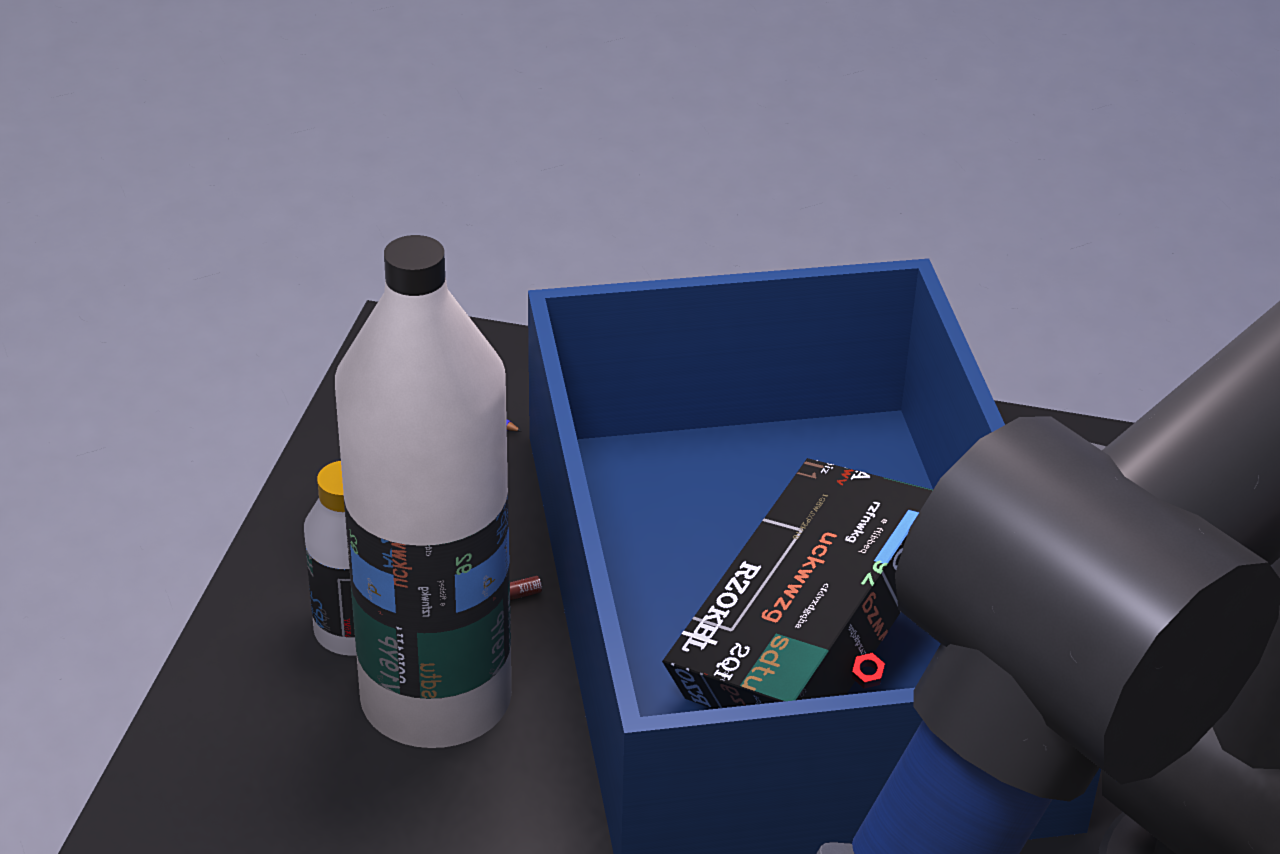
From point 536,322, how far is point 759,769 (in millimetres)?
355

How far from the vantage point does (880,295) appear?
1464 mm

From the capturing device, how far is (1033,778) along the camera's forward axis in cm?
87.0

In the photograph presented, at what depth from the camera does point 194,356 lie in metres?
2.544

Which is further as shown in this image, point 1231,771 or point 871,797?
point 871,797

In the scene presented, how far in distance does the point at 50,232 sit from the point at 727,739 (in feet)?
5.855

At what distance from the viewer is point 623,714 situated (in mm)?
1148

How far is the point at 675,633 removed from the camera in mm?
1360

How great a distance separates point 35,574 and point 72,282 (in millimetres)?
499

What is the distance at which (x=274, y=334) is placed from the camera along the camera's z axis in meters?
2.579

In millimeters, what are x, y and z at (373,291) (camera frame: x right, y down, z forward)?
(-310, -158, 2647)

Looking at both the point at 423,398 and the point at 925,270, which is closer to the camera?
the point at 423,398

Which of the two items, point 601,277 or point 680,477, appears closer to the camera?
point 680,477

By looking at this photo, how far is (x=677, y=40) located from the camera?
3.112 m

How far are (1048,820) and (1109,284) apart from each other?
153.8cm

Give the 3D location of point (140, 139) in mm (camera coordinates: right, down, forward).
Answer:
(-634, -365, 2888)

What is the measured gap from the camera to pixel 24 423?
8.029ft
